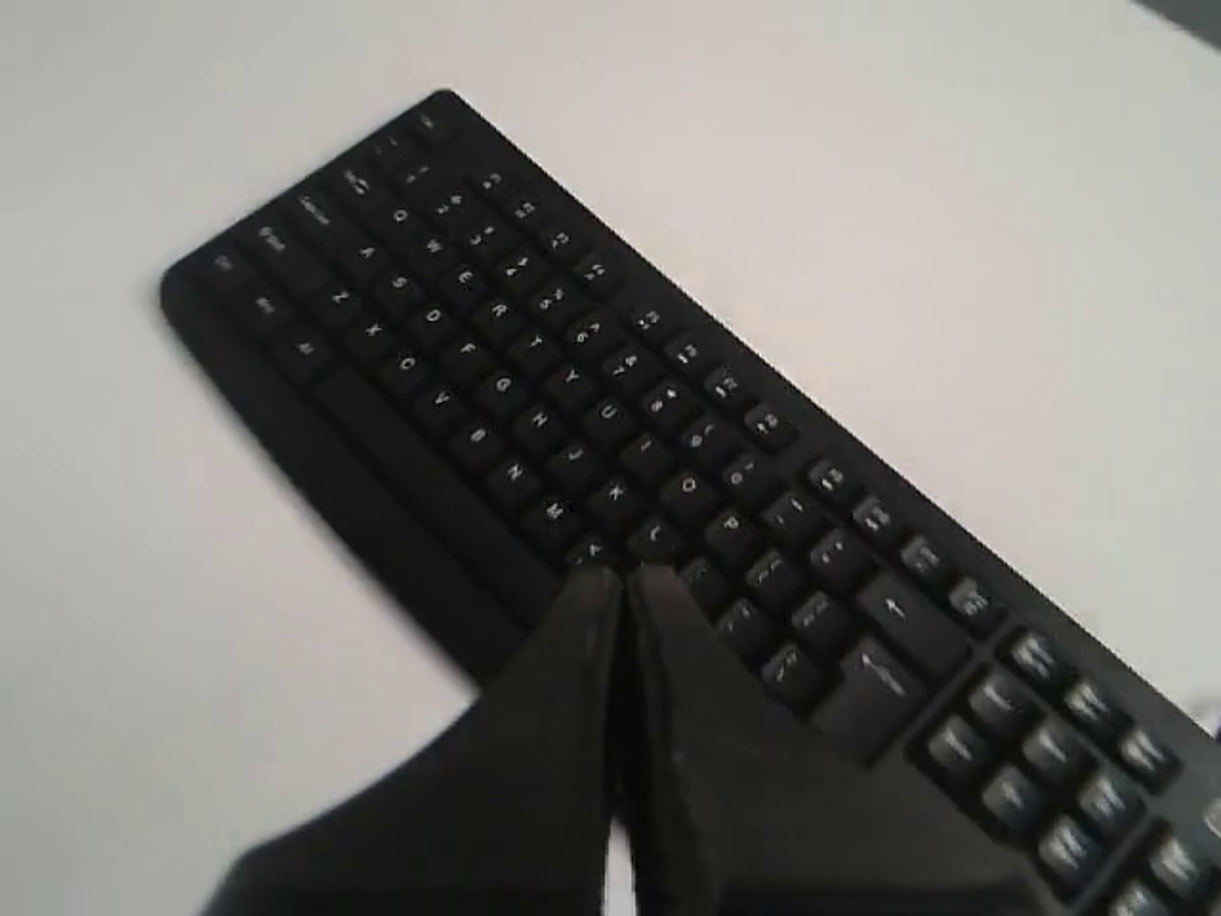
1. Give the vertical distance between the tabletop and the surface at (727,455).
It's 21mm up.
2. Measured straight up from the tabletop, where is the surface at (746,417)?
It's 23mm up.
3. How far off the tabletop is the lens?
It's 304mm up.
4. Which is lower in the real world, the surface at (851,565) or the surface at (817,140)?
The surface at (817,140) is lower.
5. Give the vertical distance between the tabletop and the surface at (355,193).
Its height is 19mm.
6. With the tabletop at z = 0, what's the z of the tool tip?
I'd estimate 181mm.
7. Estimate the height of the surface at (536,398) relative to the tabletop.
It's 19mm up.
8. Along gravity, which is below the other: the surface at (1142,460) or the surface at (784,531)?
It's the surface at (1142,460).
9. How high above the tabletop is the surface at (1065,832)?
It's 21mm up.
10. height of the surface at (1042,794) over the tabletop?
Its height is 22mm.
